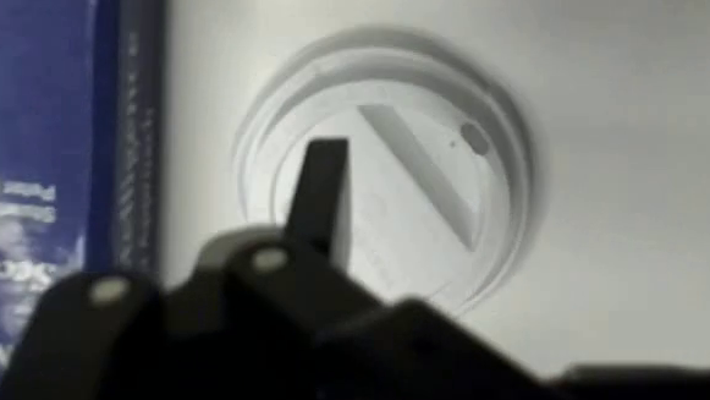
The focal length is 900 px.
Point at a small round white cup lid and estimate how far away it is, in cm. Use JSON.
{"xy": [425, 175], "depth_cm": 25.5}
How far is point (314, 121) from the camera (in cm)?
25.5
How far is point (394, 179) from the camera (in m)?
0.25
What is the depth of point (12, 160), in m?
0.22
